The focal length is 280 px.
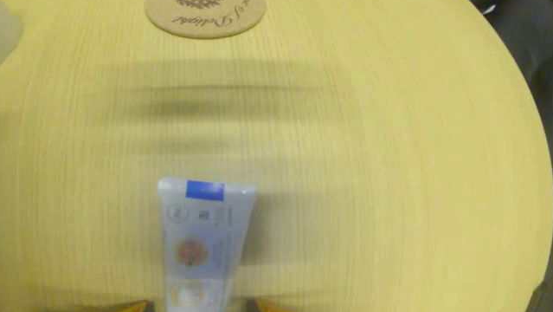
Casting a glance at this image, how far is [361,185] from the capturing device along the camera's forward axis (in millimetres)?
175

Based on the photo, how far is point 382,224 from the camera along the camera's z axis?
172 mm

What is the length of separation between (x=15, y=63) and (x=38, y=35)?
35 millimetres

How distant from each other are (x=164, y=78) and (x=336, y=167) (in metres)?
0.126

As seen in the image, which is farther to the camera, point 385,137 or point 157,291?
point 385,137

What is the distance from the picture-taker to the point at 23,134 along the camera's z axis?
4.92 inches

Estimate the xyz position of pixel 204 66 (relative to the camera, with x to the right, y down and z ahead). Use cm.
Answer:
(-4.4, -6.8, 17.2)

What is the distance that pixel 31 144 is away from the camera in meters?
0.125

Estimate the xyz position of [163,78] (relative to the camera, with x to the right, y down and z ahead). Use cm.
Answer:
(-6.9, -5.8, 16.2)

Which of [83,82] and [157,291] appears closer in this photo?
[157,291]

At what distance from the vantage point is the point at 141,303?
116 millimetres

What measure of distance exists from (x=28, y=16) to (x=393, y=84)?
0.327 meters

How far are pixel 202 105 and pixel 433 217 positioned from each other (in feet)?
0.615

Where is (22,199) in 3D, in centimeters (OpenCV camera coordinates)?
(-15.2, 2.7, 11.5)

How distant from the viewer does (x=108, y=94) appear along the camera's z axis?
0.149 metres

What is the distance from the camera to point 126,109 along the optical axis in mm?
150

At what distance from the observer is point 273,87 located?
7.07 inches

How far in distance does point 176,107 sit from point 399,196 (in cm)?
16.1

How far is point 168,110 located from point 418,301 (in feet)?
0.771

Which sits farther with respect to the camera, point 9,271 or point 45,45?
point 45,45

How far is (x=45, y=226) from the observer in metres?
0.116
